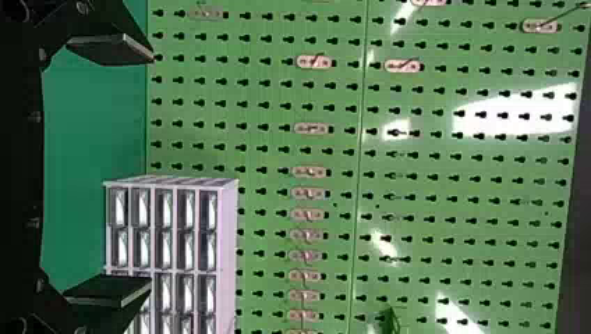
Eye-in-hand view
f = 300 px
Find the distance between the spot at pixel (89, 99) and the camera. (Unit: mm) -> 511 mm
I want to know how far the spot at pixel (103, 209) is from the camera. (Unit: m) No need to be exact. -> 0.56 m
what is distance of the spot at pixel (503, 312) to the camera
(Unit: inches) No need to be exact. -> 28 in
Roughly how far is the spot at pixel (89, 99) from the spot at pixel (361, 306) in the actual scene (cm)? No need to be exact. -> 72 cm
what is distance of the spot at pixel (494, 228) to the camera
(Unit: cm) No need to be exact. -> 70 cm
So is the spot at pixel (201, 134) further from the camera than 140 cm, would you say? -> Nope
